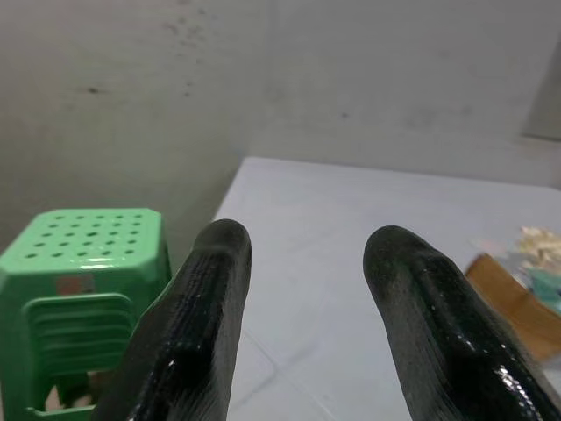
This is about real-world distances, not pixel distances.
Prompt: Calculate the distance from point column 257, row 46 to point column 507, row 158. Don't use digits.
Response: sixty-seven centimetres

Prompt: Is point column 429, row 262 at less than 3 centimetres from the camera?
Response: nope

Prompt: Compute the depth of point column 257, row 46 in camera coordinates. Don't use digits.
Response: eighty-one centimetres

